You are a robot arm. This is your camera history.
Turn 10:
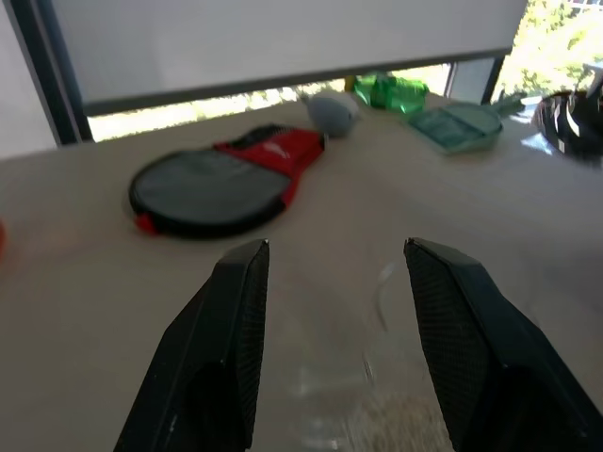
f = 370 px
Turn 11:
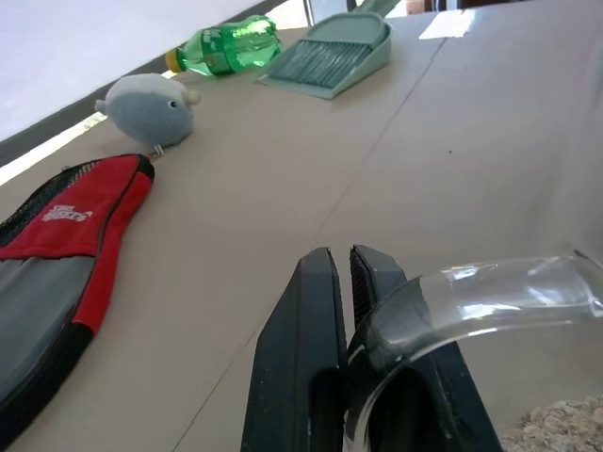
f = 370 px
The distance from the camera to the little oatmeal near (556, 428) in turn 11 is 12.5 centimeters.
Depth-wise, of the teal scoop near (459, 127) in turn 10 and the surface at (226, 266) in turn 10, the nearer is the surface at (226, 266) in turn 10.
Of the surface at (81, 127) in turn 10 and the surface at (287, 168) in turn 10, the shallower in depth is the surface at (287, 168) in turn 10.
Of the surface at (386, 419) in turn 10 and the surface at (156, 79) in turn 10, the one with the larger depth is the surface at (156, 79) in turn 10.
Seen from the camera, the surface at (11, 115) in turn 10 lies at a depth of 62.8 centimeters.
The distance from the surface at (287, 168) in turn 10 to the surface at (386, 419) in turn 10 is 31.3 centimeters.
